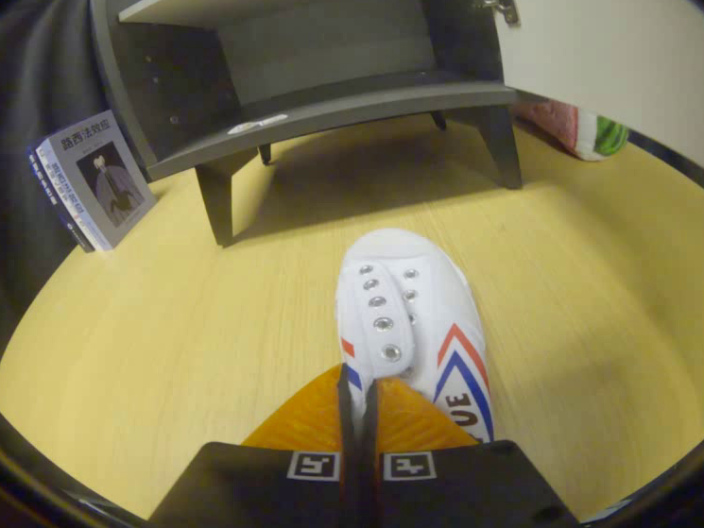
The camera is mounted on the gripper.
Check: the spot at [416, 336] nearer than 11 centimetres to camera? No.
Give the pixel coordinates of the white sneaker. [411, 323]
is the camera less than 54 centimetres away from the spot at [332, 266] Yes.
